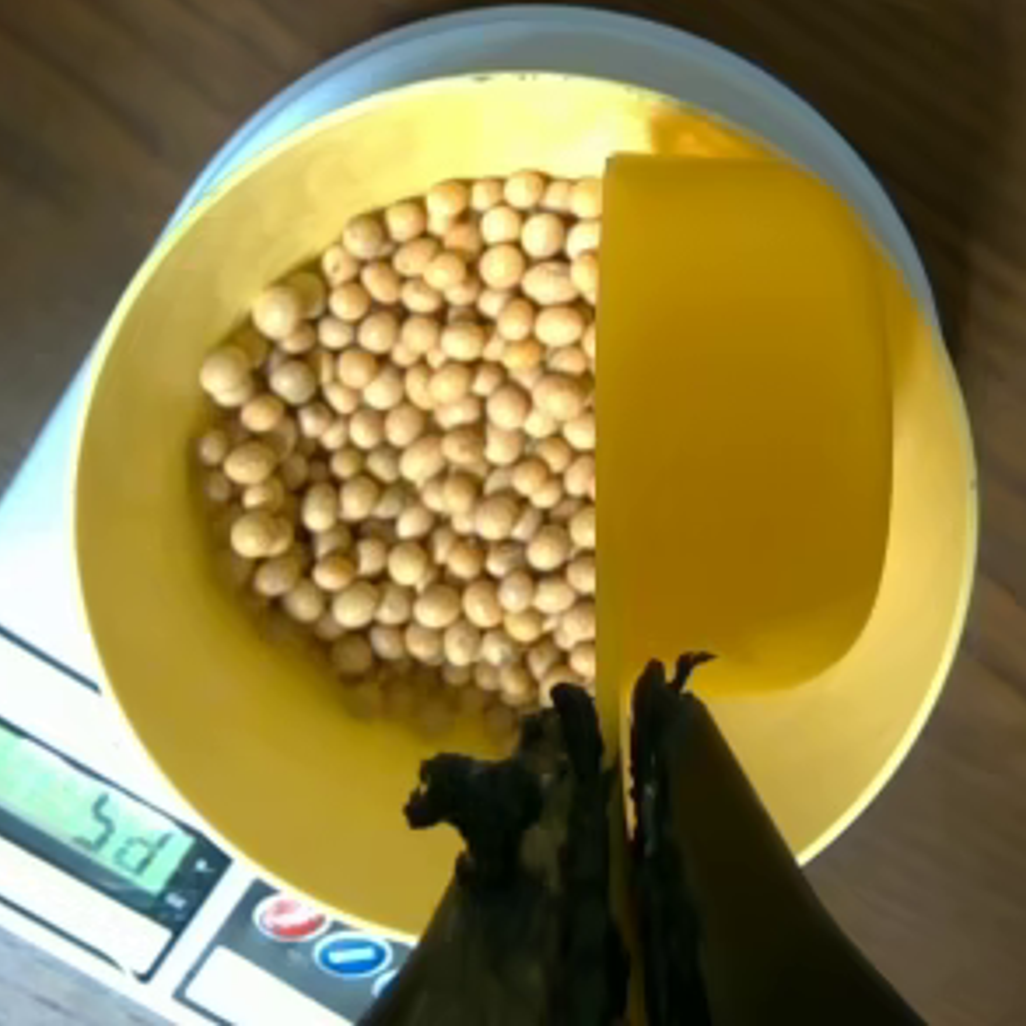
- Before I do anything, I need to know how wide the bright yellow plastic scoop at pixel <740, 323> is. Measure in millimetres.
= 30
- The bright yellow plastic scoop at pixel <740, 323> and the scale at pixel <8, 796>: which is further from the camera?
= scale
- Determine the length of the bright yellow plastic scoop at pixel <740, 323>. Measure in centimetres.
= 5.6
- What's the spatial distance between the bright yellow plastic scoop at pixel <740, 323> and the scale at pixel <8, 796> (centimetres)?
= 18.6
